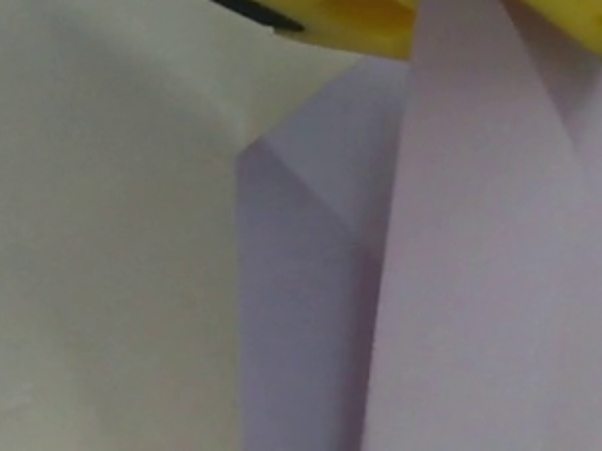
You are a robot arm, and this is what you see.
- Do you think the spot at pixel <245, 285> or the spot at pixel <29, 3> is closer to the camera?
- The spot at pixel <245, 285>.
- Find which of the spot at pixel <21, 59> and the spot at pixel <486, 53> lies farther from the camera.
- The spot at pixel <21, 59>.
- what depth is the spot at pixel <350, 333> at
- 13.0 cm.
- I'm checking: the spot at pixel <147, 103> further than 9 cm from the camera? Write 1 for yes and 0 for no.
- 1
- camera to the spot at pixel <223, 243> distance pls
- 13.8 cm.
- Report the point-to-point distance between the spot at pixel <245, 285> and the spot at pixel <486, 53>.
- 6.2 cm.
